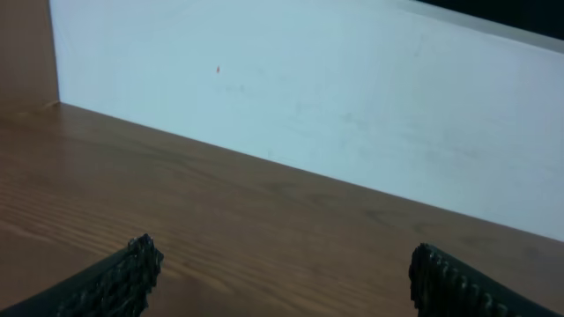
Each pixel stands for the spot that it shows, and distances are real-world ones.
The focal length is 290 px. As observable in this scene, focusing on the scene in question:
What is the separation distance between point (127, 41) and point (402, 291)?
0.670 meters

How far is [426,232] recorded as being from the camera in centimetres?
54.8

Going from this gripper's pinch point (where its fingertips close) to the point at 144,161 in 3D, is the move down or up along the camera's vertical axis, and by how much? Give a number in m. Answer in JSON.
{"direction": "up", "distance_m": 0.028}

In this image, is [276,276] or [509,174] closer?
[276,276]

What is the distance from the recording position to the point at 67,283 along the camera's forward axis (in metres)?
0.065

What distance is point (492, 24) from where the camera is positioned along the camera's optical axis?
0.502 meters

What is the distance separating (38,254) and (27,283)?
38 mm

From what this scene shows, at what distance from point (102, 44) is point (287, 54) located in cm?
38.5

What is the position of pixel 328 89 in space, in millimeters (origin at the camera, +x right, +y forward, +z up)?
(88, 574, 139)

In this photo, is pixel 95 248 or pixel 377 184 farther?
pixel 377 184

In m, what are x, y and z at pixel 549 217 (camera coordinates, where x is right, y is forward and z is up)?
(0.594, 0.635, -0.133)

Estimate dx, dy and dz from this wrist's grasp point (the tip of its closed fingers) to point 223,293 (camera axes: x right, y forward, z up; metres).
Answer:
(-0.069, 0.232, -0.121)

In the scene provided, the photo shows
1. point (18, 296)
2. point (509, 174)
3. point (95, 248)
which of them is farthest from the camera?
point (509, 174)

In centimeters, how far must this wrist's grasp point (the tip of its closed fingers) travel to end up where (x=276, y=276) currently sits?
29.6

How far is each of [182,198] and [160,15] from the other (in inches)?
14.36

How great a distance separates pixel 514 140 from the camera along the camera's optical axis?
0.574 m

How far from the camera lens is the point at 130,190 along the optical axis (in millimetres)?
443

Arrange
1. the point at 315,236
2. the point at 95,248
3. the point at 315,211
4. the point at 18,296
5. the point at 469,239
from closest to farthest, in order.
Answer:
the point at 18,296 → the point at 95,248 → the point at 315,236 → the point at 315,211 → the point at 469,239

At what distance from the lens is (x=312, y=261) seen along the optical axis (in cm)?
40.5

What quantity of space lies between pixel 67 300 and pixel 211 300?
0.286 metres

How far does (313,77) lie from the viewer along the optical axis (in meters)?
0.568

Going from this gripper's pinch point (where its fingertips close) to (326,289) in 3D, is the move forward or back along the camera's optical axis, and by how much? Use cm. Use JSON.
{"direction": "forward", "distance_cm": 27.4}

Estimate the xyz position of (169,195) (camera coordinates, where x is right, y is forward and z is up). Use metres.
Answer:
(-0.183, 0.455, -0.059)

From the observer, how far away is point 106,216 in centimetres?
38.5

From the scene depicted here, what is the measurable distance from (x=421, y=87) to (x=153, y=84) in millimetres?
549

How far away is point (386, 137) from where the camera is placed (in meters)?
0.601

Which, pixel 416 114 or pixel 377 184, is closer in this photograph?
pixel 416 114
